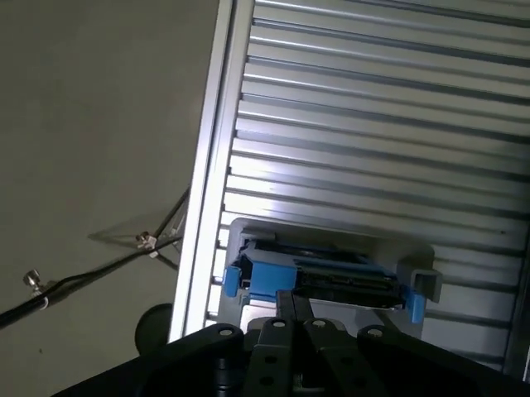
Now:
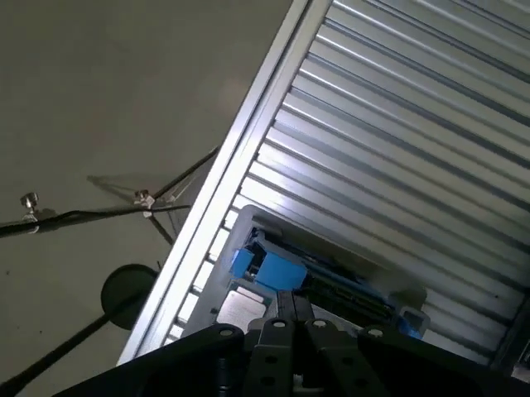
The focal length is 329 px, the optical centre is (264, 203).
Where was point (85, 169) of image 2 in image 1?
[82, 229]
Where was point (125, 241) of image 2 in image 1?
[140, 285]
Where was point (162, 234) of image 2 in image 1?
[174, 268]
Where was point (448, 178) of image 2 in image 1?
[419, 133]
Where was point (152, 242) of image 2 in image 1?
[167, 279]
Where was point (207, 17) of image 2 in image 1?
[153, 49]
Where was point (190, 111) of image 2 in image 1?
[164, 143]
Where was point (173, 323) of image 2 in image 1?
hidden
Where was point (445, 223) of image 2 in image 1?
[431, 177]
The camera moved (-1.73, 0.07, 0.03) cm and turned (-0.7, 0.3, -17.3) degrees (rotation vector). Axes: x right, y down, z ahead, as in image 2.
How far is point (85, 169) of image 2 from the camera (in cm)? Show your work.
In image 1: (82, 229)
Lens distortion: small
With the camera's turn undone = (82, 229) rotated by (0.7, -0.3, 17.3) degrees = (81, 169)
Parallax in x = 81 - 85 = -4 px, too small to triangulate
Estimated depth ≈ 117.1 cm
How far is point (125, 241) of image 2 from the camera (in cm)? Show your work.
In image 1: (140, 285)
Lens distortion: small
With the camera's turn undone = (140, 285) rotated by (0.7, -0.3, 17.3) degrees = (120, 240)
Parallax in x = 120 - 125 = -5 px, too small to triangulate
Estimated depth ≈ 115.2 cm
